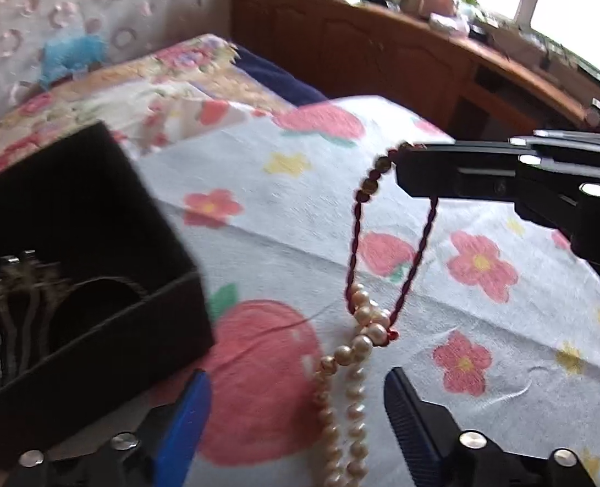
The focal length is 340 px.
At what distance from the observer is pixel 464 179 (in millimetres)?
99

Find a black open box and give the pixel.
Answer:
(51, 272)

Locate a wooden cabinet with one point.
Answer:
(381, 47)

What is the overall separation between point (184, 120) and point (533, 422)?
29.73 inches

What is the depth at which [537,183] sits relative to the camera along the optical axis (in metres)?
0.077

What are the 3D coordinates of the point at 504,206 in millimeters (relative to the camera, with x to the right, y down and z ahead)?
(167, -35, 241)

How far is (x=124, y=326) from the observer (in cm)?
8.8

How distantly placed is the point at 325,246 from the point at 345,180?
0.063 m

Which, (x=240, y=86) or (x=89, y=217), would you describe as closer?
(x=89, y=217)

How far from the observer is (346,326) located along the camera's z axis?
0.507ft

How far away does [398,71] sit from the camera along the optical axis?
1.167 metres

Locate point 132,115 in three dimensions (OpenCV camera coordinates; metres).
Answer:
(-0.447, -0.362, 0.792)

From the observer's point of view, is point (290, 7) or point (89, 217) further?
point (290, 7)

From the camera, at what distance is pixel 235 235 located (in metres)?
0.183

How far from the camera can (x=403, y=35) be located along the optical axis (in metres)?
1.069

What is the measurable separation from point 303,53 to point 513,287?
1.632 m

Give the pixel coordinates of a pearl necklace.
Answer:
(348, 410)

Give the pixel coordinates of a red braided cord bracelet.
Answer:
(417, 259)

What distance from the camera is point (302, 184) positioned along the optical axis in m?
0.218

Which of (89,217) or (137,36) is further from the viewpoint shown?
(137,36)

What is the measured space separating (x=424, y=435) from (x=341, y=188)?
0.172 m
